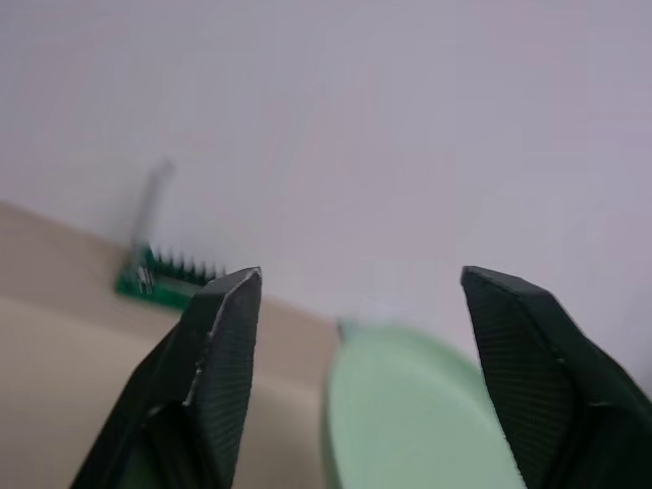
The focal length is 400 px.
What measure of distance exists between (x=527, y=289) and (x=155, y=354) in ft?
0.224

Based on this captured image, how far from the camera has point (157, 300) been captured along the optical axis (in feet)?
1.547

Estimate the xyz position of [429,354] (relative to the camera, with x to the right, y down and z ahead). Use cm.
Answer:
(7.2, 7.5, 27.7)

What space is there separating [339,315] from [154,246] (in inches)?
12.15

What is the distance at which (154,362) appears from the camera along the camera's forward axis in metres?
0.063

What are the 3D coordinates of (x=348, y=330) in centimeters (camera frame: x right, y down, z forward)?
(3.8, 13.3, 63.6)

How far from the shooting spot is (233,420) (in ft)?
0.239

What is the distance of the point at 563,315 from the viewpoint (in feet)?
0.229

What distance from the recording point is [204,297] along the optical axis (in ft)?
0.247

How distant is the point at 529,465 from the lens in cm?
7.1

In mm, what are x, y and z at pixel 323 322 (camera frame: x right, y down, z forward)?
(-2, 122, 645)

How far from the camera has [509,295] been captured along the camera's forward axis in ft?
0.252

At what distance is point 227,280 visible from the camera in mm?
87

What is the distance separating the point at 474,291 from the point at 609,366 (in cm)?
3.6

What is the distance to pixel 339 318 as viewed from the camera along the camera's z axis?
2.171 feet

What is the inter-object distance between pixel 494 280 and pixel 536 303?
12 mm
